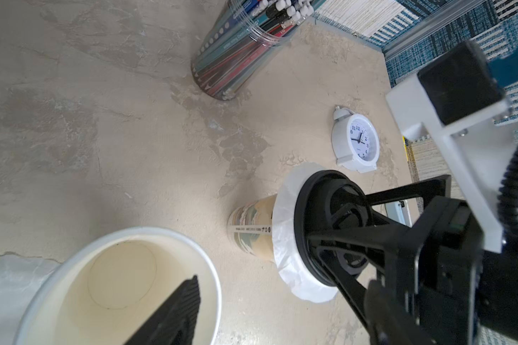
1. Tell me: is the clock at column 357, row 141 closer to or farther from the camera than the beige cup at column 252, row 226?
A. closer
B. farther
B.
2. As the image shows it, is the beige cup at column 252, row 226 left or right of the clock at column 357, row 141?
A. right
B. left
B.
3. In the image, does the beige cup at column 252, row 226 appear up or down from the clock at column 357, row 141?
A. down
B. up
A.
